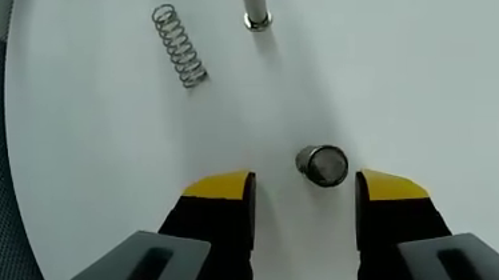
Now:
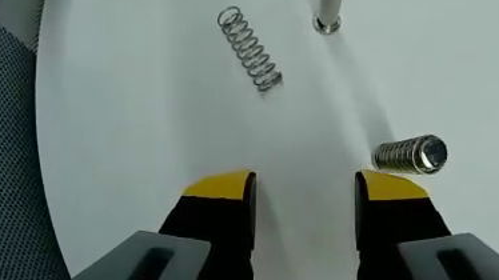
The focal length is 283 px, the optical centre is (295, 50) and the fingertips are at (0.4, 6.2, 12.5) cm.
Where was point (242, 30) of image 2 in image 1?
[174, 27]
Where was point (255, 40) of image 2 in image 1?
[185, 37]
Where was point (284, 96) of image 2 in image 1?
[216, 93]
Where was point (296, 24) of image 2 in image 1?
[231, 21]
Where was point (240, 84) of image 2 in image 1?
[172, 81]
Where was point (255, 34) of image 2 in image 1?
[186, 31]
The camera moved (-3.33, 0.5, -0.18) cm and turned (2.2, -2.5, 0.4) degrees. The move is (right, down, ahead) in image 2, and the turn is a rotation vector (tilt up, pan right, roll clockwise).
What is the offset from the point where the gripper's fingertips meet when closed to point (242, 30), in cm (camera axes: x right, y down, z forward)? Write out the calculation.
In image 1: (174, 27)
Lens distortion: too large to triangulate
Estimated depth ≈ 16.8 cm
Right of the camera = (x − centre x) × depth ÷ focal length = (242 − 295) × 16.8 ÷ 283 = -3.1 cm
Down from the camera = (y − centre y) × depth ÷ focal length = (30 − 50) × 16.8 ÷ 283 = -1.2 cm
Offset = (right, down, depth) − fingertips = (-3.1, -1.2, 16.8) − (0.4, 6.2, 12.5) = (-3.5, -7.4, 4.3) cm
Would closing now pinch that exact spot? no
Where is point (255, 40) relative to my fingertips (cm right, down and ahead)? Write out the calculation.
In image 1: (185, 37)
Lens distortion: too large to triangulate
Estimated depth ≈ 16.5 cm
Right of the camera = (x − centre x) × depth ÷ focal length = (255 − 295) × 16.5 ÷ 283 = -2.3 cm
Down from the camera = (y − centre y) × depth ÷ focal length = (40 − 50) × 16.5 ÷ 283 = -0.6 cm
Offset = (right, down, depth) − fingertips = (-2.3, -0.6, 16.5) − (0.4, 6.2, 12.5) = (-2.7, -6.8, 4.0) cm
Would closing now pinch that exact spot? no
